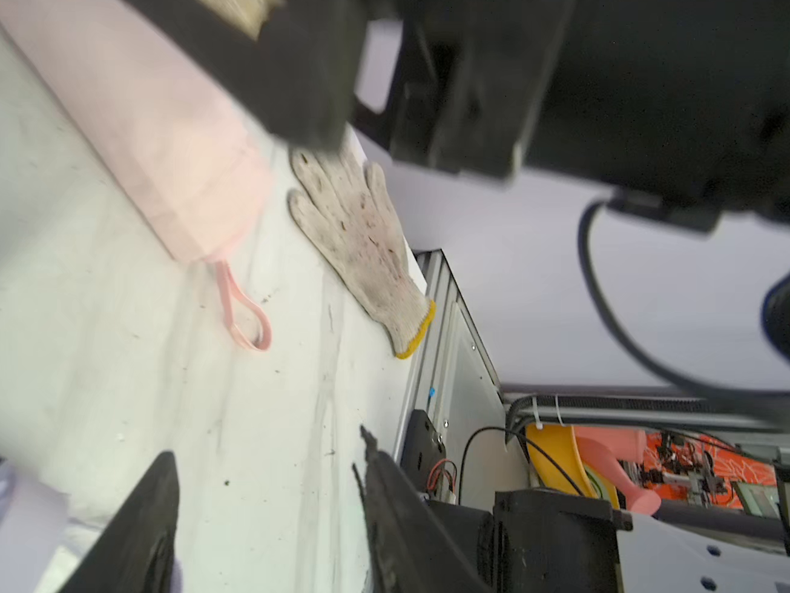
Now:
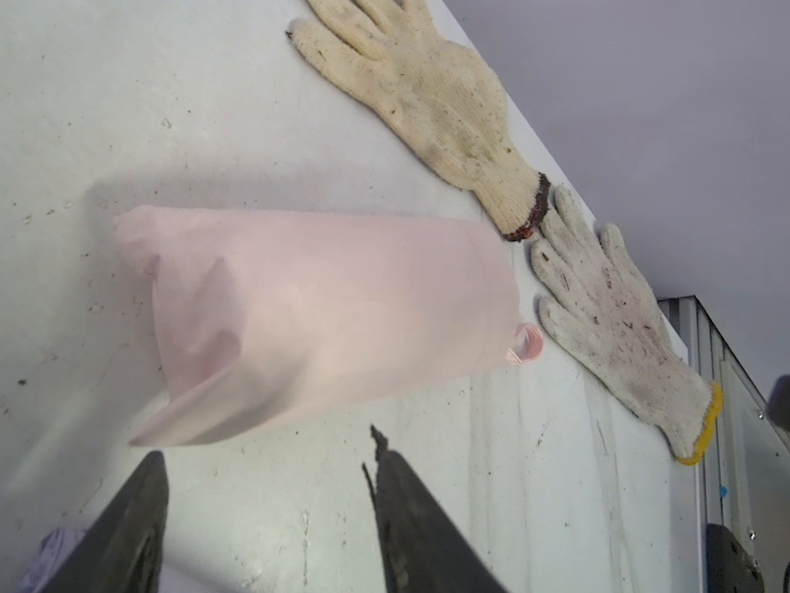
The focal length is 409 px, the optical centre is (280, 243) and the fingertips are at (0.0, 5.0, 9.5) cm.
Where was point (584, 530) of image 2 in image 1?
[294, 380]
